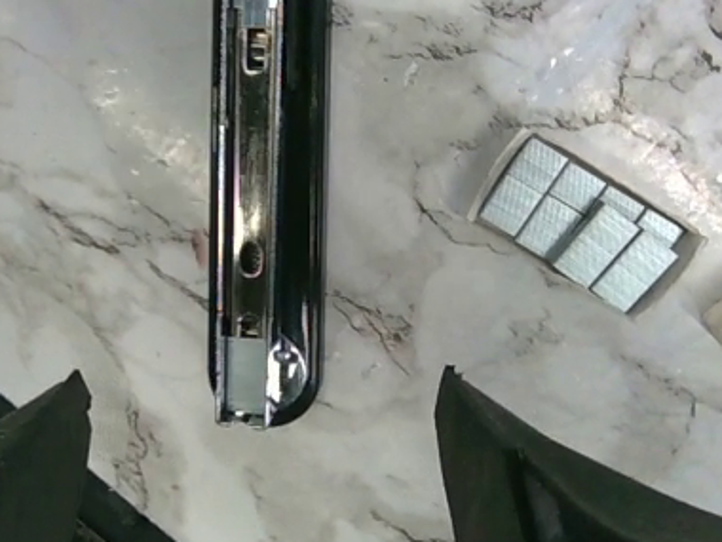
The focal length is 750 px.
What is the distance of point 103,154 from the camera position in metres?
0.228

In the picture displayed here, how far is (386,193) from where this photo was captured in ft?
0.739

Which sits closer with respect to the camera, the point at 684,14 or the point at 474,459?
the point at 474,459

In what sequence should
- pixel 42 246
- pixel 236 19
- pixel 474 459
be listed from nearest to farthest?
pixel 474 459 < pixel 236 19 < pixel 42 246

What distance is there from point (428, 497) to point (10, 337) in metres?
0.152

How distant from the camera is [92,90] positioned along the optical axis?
0.732 ft

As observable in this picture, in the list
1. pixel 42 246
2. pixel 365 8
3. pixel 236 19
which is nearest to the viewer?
pixel 236 19

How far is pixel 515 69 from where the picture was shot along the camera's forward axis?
215mm

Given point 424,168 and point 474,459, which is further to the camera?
point 424,168

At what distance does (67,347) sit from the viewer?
0.804 ft

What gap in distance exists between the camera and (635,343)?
0.232 m

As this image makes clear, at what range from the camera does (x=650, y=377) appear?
0.768ft

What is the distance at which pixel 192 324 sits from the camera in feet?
0.787

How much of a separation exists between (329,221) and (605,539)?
0.537 ft

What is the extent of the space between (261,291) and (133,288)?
0.056 metres

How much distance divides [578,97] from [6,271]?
18.6 cm

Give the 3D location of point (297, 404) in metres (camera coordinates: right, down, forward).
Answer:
(-0.020, 0.041, 0.228)

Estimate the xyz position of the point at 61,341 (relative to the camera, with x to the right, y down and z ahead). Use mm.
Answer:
(-102, 24, 245)

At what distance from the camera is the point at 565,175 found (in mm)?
215

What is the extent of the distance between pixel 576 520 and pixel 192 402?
0.185m

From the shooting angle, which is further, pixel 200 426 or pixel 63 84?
pixel 200 426

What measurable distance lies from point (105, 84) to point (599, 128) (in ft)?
0.476

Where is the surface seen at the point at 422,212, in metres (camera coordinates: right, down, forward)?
(0.018, -0.017, 0.226)
